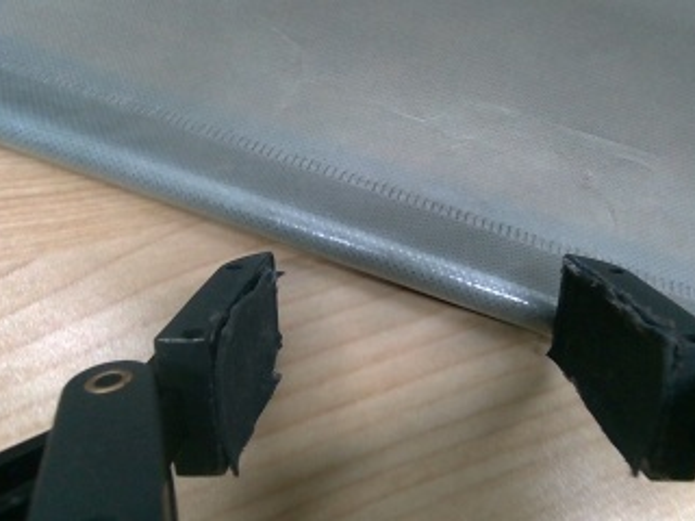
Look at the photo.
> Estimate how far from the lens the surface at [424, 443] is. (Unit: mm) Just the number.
99
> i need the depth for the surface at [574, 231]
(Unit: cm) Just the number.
10.9
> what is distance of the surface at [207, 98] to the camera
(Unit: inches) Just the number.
4.9
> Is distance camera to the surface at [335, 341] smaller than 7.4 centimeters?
no
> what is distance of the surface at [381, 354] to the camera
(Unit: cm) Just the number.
10.7
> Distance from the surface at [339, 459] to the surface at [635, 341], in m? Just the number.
0.061
